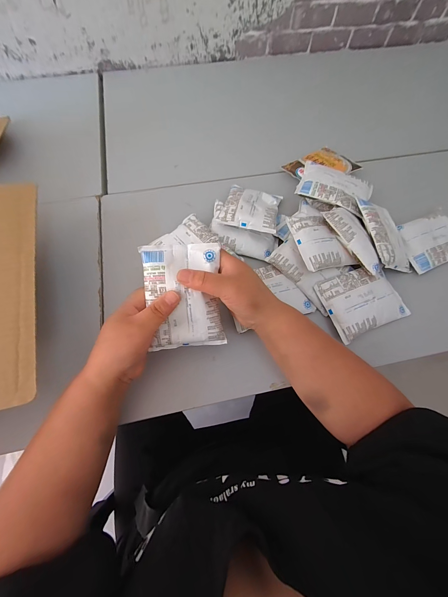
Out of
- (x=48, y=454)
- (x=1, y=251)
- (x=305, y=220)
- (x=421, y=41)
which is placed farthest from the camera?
(x=421, y=41)

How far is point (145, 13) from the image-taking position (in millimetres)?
560

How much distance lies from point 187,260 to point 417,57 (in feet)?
3.45

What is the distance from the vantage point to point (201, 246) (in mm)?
315

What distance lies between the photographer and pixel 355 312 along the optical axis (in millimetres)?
377

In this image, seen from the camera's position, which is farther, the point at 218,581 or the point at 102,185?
the point at 102,185

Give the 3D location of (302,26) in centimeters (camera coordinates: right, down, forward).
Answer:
(19.6, -68.3, 64.0)

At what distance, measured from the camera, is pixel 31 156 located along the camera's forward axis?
51.7 centimetres

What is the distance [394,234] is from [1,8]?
87.3cm

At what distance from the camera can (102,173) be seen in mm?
503

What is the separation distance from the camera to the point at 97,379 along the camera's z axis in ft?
0.88

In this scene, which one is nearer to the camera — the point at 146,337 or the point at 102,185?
the point at 146,337

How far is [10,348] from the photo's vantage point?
0.882 ft

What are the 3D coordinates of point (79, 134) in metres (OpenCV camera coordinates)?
(-0.308, -0.350, 0.543)

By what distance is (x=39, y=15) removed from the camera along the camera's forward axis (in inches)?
20.87

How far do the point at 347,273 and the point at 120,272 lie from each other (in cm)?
36.9

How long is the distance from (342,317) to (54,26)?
0.84 metres

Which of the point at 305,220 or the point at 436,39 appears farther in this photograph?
the point at 436,39

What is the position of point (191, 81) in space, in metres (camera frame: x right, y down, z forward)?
(-0.088, -0.589, 0.692)

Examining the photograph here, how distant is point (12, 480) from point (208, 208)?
44.5 cm

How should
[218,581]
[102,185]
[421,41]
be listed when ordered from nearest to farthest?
[218,581] → [102,185] → [421,41]

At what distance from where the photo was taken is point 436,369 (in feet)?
4.71

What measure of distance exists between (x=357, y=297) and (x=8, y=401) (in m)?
0.45
